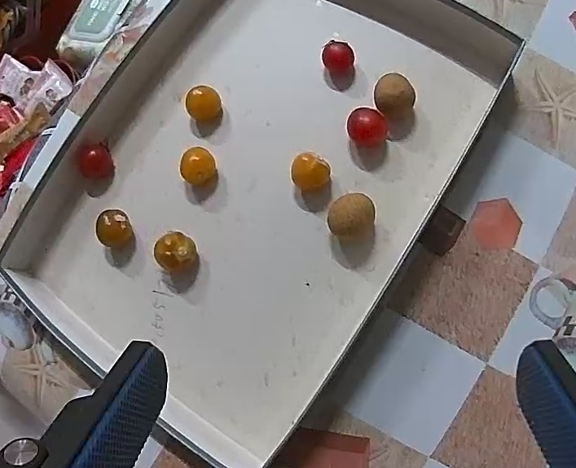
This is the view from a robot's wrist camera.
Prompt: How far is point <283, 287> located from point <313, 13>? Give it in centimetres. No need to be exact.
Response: 18cm.

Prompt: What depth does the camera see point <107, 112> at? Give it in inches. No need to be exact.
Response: 12in.

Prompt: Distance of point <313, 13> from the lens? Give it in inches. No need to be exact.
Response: 12in.

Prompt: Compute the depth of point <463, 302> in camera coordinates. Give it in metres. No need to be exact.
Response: 0.27m.

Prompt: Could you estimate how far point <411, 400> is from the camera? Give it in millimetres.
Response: 261mm.

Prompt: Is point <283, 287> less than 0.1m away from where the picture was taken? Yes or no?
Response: No.

